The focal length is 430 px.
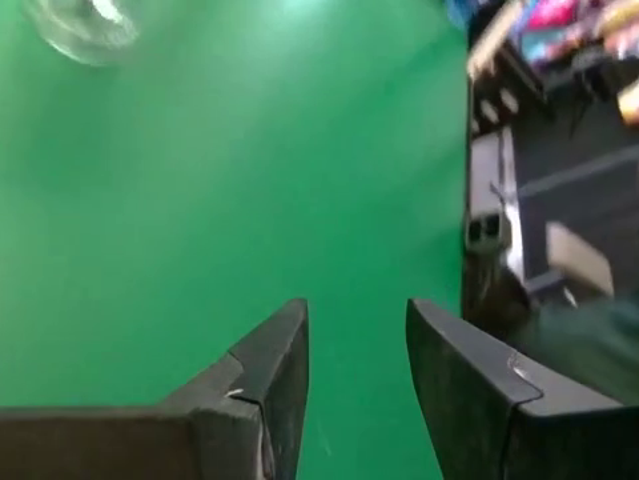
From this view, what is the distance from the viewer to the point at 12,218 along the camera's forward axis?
230mm

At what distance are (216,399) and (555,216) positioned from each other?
8.647 ft

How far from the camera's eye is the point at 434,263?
467 mm

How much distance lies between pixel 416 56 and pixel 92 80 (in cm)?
43.9

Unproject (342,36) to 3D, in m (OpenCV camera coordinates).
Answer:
(0.026, -0.230, 0.488)

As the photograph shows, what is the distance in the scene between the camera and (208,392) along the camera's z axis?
0.061 metres

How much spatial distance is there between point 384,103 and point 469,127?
187mm

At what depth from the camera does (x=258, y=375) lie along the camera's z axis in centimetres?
6.6

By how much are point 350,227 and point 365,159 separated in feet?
0.286

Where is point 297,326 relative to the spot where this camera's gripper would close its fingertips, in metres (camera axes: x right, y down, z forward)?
(-0.014, -0.003, -0.023)

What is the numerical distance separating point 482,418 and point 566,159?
2785mm

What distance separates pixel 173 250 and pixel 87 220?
54 mm

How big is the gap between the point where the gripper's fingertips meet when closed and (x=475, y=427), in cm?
4.5

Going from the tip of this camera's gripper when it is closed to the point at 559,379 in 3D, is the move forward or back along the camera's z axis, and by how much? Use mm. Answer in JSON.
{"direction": "back", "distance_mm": 44}

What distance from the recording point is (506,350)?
7.5cm

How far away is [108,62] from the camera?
0.295 meters

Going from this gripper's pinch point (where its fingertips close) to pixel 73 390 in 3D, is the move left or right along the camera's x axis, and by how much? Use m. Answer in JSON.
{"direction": "left", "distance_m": 0.139}

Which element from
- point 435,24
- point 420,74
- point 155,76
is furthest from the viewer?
point 435,24

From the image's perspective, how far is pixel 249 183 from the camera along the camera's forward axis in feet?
1.120

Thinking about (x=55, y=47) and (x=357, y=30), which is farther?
(x=357, y=30)

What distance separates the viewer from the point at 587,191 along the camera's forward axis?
7.454ft

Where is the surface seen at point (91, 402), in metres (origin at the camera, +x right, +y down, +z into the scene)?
(-0.121, 0.086, 0.226)

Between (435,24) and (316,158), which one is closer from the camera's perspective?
(316,158)

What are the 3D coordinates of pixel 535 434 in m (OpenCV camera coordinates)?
(0.027, 0.024, 0.053)

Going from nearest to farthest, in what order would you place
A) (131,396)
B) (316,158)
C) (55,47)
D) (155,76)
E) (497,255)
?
(131,396) < (55,47) < (155,76) < (316,158) < (497,255)

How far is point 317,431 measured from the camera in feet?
1.023

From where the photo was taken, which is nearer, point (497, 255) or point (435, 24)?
point (497, 255)
